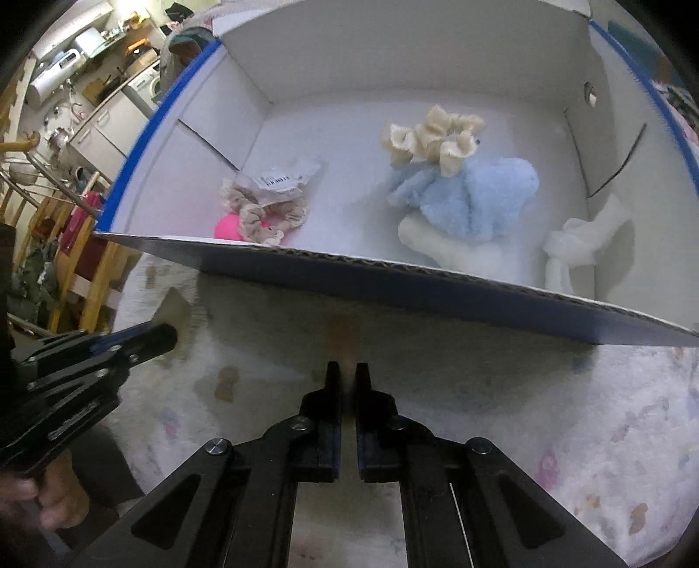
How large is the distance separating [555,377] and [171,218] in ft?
0.997

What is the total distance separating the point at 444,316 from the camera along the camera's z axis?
0.506 ft

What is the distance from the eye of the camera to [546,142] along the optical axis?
5.79 inches

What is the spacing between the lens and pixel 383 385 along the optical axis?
153mm

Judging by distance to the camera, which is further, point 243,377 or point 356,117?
point 356,117

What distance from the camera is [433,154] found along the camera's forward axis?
114mm

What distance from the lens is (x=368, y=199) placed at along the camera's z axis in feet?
0.613

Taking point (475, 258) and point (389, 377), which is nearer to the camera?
point (475, 258)

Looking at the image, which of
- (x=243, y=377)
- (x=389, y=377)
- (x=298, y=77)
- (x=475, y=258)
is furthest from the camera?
(x=298, y=77)

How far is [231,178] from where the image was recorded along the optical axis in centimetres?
23.5

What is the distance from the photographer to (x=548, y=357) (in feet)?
0.421

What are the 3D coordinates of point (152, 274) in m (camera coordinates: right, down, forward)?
(-0.226, -0.033, 0.251)

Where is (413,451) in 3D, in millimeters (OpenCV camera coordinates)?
(19, 42, 66)

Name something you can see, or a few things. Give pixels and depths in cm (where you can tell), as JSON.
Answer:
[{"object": "knotted white cloth", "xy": [581, 244]}, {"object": "beige scrunchie", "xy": [271, 218], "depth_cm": 18.4}, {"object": "cream scrunchie", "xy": [437, 140], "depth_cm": 10.8}, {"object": "pink ball", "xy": [227, 227], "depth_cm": 17.8}]

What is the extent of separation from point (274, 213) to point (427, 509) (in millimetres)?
193

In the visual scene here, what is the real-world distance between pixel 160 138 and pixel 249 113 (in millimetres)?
119

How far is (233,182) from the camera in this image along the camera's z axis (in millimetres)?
180

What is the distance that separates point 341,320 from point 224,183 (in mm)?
138
